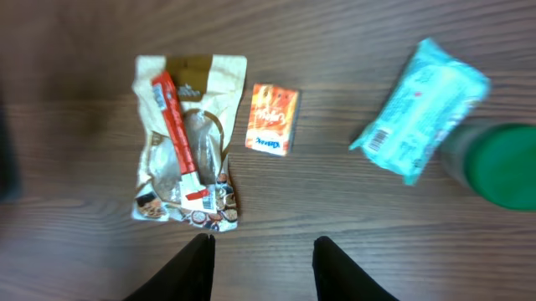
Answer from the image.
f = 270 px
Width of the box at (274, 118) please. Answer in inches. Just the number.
2.1

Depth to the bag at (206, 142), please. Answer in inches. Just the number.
13.5

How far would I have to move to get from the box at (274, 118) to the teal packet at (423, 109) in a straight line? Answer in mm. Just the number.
151

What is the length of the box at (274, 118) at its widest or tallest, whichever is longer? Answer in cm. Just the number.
7.6

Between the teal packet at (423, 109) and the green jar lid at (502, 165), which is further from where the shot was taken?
teal packet

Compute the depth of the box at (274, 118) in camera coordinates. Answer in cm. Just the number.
30.8

